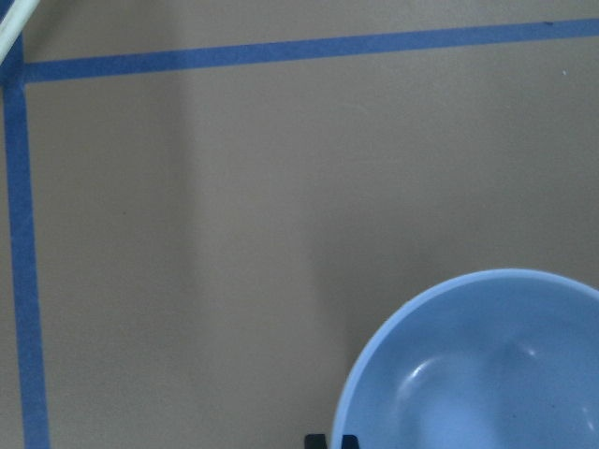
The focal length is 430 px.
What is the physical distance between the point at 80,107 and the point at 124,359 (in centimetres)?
11.5

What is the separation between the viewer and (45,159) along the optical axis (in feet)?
0.635

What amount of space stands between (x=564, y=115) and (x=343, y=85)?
11.6 cm

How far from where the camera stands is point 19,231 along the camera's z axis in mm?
189

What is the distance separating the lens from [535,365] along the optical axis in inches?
7.36

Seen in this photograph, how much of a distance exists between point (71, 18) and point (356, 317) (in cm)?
19.3

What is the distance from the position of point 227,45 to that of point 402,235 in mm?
124

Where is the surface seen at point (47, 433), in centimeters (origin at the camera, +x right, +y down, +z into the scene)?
(-10.5, 8.6, 17.9)

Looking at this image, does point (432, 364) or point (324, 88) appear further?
point (324, 88)

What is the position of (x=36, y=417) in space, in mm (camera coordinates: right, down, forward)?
(-109, 80, 180)

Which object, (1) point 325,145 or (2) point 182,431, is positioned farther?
(1) point 325,145

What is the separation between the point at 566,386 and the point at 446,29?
17.8cm

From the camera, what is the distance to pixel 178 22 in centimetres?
20.8

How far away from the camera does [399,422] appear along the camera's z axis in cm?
18.6

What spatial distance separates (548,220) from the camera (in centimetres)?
21.4

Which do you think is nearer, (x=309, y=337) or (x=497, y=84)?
(x=309, y=337)

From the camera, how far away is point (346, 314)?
7.81 inches

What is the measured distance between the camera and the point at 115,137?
0.650 ft

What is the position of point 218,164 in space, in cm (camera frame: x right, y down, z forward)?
(-3.8, -2.9, 20.1)

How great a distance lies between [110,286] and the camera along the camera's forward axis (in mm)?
190

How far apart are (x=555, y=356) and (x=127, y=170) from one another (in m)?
0.204
